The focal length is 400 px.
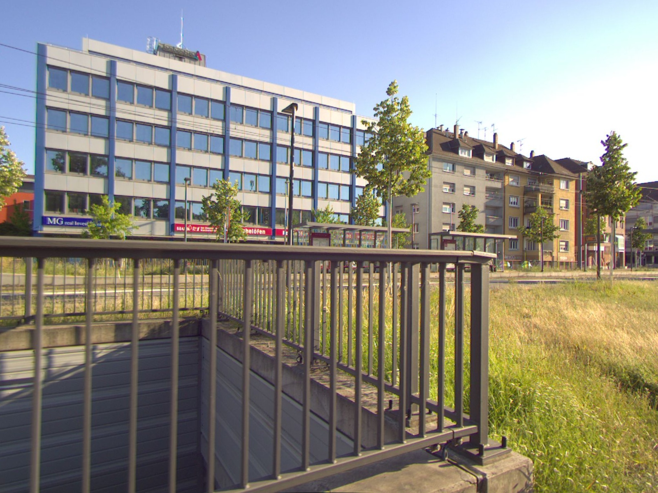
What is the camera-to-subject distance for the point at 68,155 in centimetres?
3396

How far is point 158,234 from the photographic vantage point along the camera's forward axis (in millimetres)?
36689

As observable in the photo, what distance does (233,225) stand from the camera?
3589 cm

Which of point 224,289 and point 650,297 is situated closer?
point 224,289

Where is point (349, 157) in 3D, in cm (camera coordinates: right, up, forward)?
(53, 224, 1061)

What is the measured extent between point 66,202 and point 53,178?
2104 millimetres

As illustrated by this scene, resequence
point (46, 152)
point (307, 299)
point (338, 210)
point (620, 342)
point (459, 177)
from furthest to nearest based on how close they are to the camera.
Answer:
point (459, 177)
point (338, 210)
point (46, 152)
point (620, 342)
point (307, 299)

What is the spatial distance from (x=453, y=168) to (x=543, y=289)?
4737 cm

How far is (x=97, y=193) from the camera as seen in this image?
35866 millimetres

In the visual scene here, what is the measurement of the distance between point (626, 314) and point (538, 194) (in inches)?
2602

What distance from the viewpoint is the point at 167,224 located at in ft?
124

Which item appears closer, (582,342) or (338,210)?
(582,342)

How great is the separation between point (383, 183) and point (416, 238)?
47806 mm

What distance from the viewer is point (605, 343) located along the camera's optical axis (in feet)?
19.4

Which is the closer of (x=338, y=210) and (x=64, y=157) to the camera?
(x=64, y=157)

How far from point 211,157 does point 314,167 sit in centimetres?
1162

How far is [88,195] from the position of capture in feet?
114

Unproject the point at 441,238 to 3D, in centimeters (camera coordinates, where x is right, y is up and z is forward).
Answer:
(810, 53, 2938)

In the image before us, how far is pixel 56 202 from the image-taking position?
38.1 metres

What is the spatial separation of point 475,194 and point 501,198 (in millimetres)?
6068

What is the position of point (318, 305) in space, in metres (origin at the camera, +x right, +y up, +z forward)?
(-0.10, -0.48, 3.49)

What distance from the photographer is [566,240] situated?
224 ft

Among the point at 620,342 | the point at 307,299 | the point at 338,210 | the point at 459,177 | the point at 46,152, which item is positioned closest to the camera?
the point at 307,299
